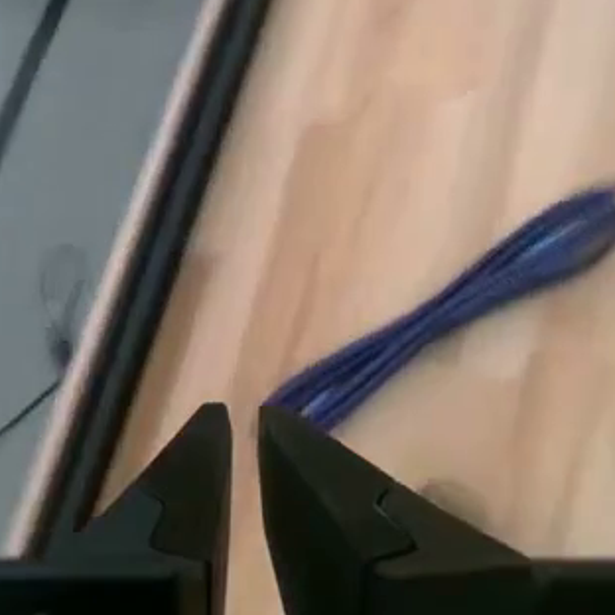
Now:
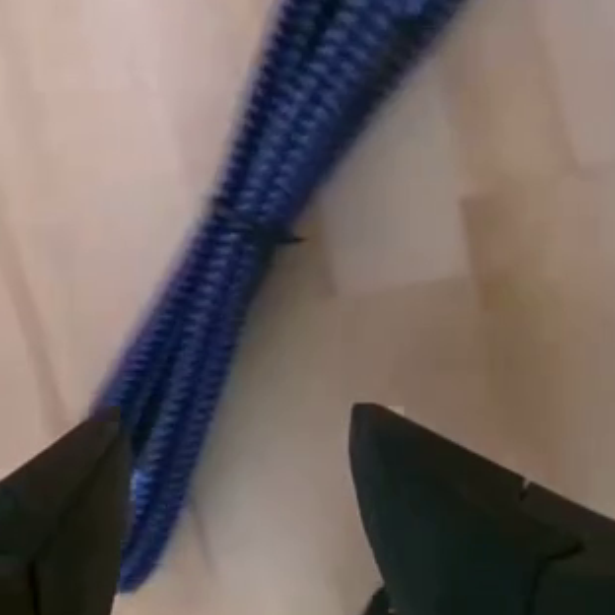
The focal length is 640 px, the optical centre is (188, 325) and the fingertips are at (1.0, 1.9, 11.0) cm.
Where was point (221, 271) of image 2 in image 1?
[413, 333]
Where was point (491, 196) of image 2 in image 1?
[545, 355]
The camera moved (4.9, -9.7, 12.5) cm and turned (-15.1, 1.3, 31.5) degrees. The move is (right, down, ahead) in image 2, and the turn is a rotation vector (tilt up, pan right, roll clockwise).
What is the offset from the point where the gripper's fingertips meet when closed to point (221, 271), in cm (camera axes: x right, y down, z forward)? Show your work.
Match in image 1: (413, 333)
Lens distortion: small
Corrected for the turn = (413, 333) rotated by (15.1, -1.3, -31.5) degrees = (332, 47)
Shift in y = 47 - 271 = -224 px
Pixels from centre = 47 - 325 = -278 px
Depth = (focal length · move down - pixels from centre · move ahead) / shift = (640 · (-9.7) - (-278) · 12.5) / (-224) = (-6208 - (-3475)) / (-224) = -2733 / (-224) = 12.2 cm
Right of the camera = (x - centre x) · depth / focal length = (221 - 188) · 12.2 / 640 = 0.6 cm
Down from the camera = (y - centre y) · depth / focal length = (271 - 325) · 12.2 / 640 = -1.0 cm
From the fingertips = (right, down, depth) - fingertips = (0.6, -1.0, 12.2) - (1.0, 1.9, 11.0) = (-0.4, -2.9, 1.2) cm
Between the fingers? no
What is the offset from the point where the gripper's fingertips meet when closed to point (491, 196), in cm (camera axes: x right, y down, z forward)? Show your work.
Match in image 1: (545, 355)
Lens distortion: small
Corrected for the turn = (545, 355) rotated by (15.1, -1.3, -31.5) degrees = (463, -7)
Shift in y = -7 - 196 = -203 px
Pixels from centre = -7 - 325 = -332 px
Depth = (focal length · move down - pixels from centre · move ahead) / shift = (640 · (-9.7) - (-332) · 12.5) / (-203) = (-6208 - (-4150)) / (-203) = -2058 / (-203) = 10.1 cm
Right of the camera = (x - centre x) · depth / focal length = (491 - 188) · 10.1 / 640 = 4.8 cm
Down from the camera = (y - centre y) · depth / focal length = (196 - 325) · 10.1 / 640 = -2.0 cm
From the fingertips = (right, down, depth) - fingertips = (4.8, -2.0, 10.1) - (1.0, 1.9, 11.0) = (3.8, -3.9, -0.9) cm
Between the fingers? no
